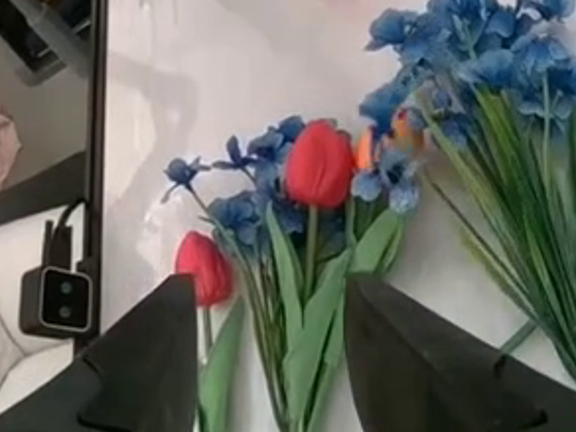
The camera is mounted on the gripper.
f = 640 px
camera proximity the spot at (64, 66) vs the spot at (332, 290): The spot at (332, 290).
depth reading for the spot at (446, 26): 12.8in.
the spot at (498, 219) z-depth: 12.0in.
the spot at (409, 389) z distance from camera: 3.2in.
